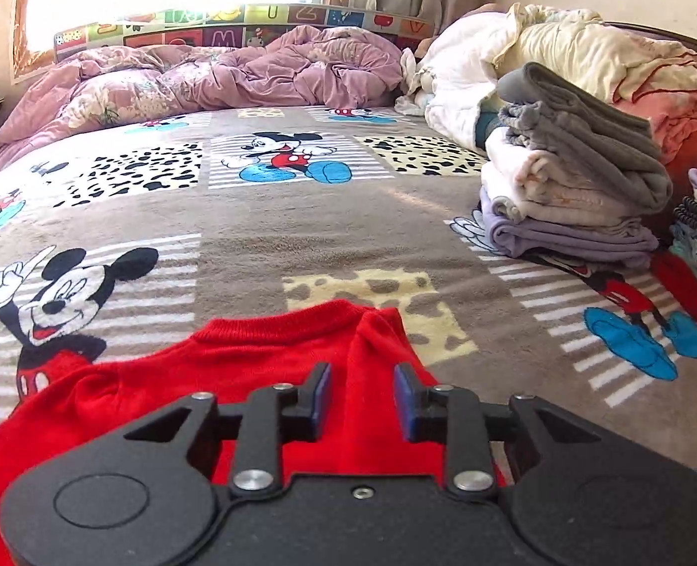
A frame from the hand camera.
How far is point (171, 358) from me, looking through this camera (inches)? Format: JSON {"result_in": 9.6}
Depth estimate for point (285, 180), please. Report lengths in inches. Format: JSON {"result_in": 22.1}
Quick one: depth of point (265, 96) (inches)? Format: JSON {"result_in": 44.2}
